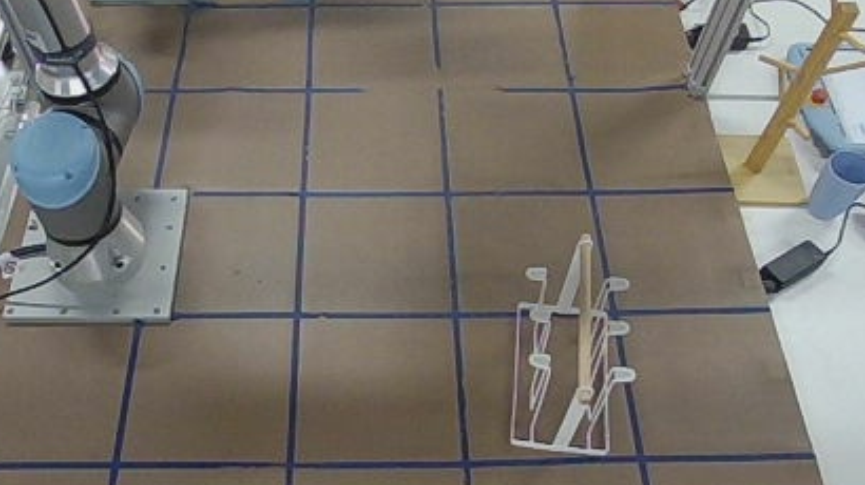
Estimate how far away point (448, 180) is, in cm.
131.2
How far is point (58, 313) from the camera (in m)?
1.175
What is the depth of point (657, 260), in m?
1.224
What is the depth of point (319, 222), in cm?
126.9
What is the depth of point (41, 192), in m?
1.028
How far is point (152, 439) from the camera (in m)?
1.083
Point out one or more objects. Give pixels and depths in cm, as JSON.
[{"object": "white wire cup rack", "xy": [562, 357], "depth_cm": 113.8}, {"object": "black power adapter", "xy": [798, 260], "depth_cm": 129.3}, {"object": "blue cup on desk", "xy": [844, 176], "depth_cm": 130.3}, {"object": "wooden mug tree stand", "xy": [769, 169], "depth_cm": 140.0}]
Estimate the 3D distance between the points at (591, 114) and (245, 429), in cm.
83.4
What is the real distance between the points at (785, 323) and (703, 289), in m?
0.177
